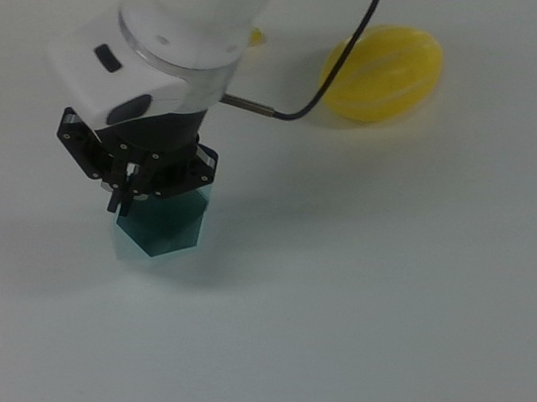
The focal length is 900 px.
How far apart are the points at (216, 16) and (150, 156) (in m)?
0.177
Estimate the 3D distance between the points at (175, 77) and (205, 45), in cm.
3.1
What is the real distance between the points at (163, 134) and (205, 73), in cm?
7.7
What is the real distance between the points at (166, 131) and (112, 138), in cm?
6.9
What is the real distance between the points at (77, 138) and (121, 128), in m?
0.065
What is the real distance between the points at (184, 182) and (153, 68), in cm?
15.9
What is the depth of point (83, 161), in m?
0.717
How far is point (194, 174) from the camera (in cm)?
71.7
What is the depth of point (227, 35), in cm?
56.2
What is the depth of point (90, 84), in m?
0.570
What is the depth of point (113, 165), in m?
0.709
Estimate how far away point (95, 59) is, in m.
0.577
